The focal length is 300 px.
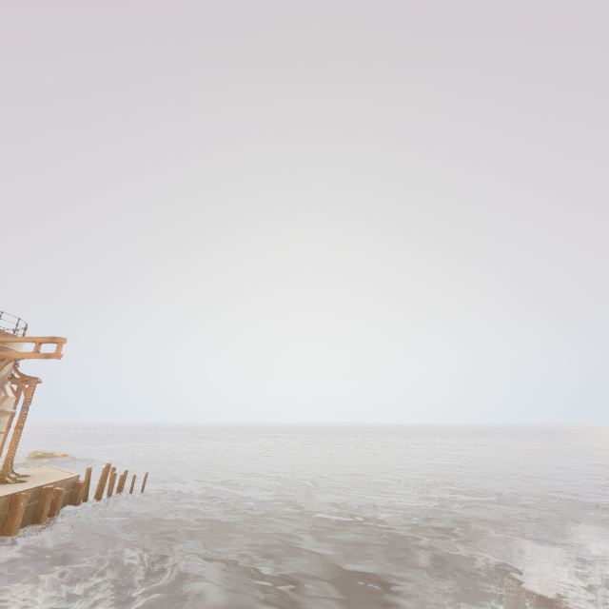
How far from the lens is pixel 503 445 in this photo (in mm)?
72312

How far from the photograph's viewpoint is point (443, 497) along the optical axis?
2278 cm

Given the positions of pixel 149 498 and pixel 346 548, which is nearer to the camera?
pixel 346 548

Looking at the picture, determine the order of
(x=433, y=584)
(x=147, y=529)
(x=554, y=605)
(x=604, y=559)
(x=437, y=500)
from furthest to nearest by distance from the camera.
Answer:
(x=437, y=500)
(x=147, y=529)
(x=604, y=559)
(x=433, y=584)
(x=554, y=605)

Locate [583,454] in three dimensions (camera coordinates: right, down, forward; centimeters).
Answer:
(4895, 2627, 5338)

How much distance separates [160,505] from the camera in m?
20.3

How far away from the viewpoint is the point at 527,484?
1077 inches

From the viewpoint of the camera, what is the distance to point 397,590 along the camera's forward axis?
1016 centimetres

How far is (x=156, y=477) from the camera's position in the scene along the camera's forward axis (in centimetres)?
3072

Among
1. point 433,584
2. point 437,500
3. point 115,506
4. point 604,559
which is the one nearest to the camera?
point 433,584

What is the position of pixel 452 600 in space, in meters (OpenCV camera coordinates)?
(4.65, 9.32, 9.57)

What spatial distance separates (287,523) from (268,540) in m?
2.69

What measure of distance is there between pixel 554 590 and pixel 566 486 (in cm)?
2413

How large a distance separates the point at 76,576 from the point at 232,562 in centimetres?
553

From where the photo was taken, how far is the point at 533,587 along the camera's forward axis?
8844mm

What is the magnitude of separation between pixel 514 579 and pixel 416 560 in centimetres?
335

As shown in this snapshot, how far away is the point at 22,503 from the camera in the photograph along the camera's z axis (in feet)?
42.0

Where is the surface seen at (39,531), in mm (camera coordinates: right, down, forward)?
(-12008, 10283, 13797)

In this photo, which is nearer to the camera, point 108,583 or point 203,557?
point 108,583

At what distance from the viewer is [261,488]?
2558 centimetres

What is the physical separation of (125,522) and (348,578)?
13156mm

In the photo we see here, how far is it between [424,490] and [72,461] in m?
38.6

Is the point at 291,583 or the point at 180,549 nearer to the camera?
the point at 291,583
